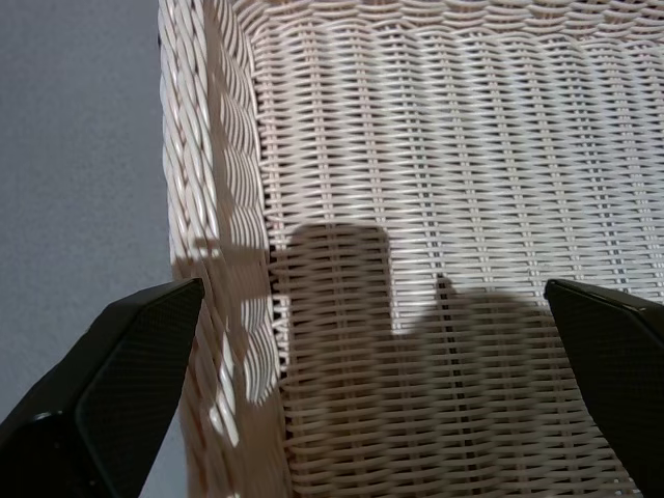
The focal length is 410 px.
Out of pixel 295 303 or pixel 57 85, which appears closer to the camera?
pixel 295 303

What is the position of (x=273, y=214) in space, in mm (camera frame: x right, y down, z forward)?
(-28, -19, 204)

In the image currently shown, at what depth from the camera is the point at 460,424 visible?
196mm

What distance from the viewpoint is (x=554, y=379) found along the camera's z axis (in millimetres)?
204

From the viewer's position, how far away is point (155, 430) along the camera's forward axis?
8.3 cm

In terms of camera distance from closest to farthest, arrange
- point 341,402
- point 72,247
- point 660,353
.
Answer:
point 660,353 → point 341,402 → point 72,247

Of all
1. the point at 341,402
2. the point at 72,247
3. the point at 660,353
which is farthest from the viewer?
the point at 72,247

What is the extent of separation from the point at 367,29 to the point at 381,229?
0.353 ft

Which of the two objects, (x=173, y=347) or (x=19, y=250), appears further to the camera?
(x=19, y=250)

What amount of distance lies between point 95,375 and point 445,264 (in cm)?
17.3

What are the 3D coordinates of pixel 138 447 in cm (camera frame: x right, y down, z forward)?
(-3.6, 3.7, 7.7)

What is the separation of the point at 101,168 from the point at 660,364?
2.113 feet

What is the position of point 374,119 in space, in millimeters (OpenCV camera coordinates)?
(23, -70, 213)

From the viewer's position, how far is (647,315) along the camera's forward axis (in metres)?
0.076

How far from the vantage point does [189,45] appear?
0.157 m

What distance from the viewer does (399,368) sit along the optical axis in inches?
7.84

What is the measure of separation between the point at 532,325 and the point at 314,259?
0.116m

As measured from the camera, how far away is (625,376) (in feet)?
0.264

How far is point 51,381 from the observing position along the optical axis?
0.065 metres

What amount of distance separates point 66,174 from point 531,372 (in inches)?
24.55

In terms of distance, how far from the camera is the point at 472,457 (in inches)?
7.65

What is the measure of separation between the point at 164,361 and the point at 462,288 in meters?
0.157

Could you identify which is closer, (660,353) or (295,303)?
(660,353)
